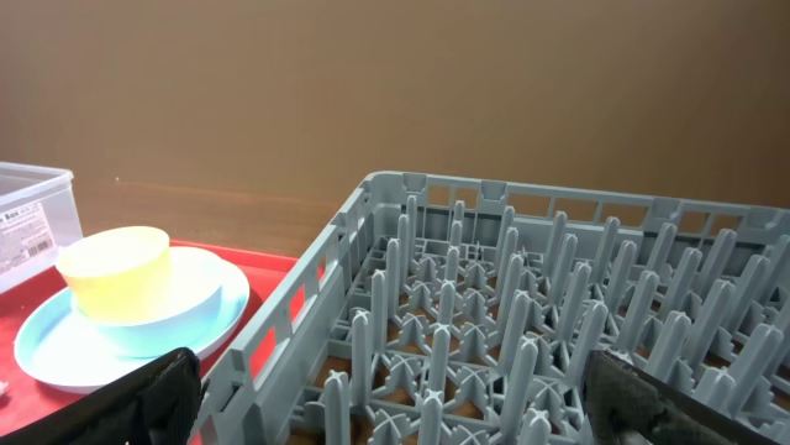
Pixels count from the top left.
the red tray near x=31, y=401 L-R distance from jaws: left 26.9 centimetres
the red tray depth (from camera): 29.6 centimetres
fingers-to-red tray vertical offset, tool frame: down 17.3 centimetres
